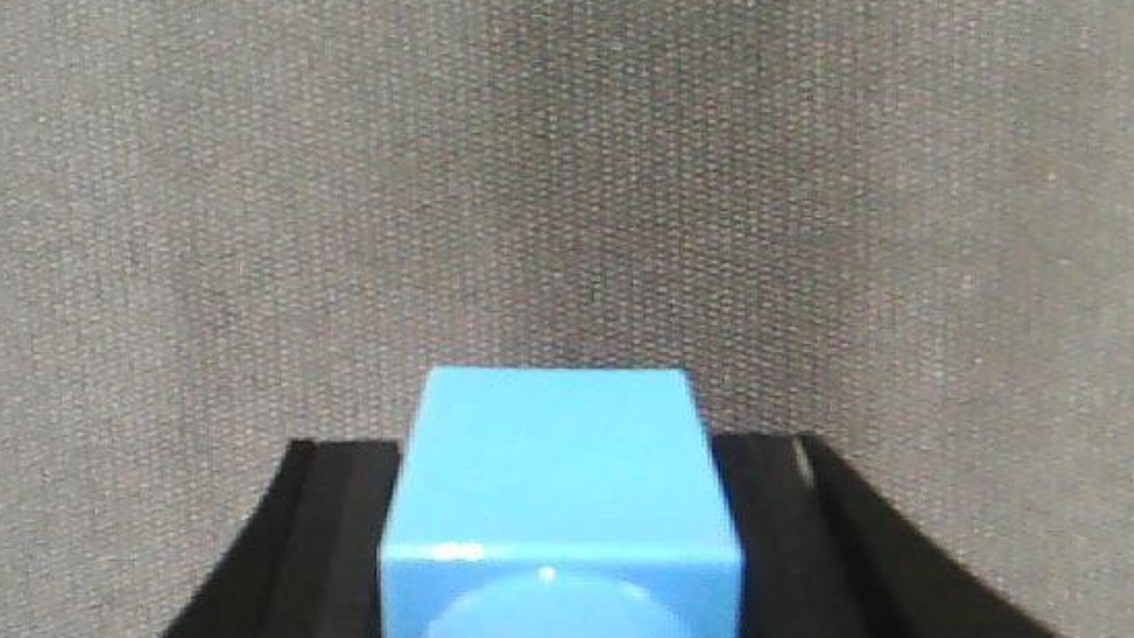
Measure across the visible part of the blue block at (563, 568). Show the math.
Real size ≈ 2.9 cm
Endpoints: (381, 568), (741, 568)
Size in the image = 741 − 381 = 360 px
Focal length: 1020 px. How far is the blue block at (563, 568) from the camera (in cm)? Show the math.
Depth = focal length × real size / size in the image = 1020 × 2.9 / 360 = 8.2 cm
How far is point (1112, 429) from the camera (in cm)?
19.3
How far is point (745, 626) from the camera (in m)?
0.084
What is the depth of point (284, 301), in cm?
20.2
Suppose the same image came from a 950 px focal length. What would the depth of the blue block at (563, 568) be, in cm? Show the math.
Depth = focal length × real size / size in the image = 950 × 2.9 / 360 = 7.7 cm
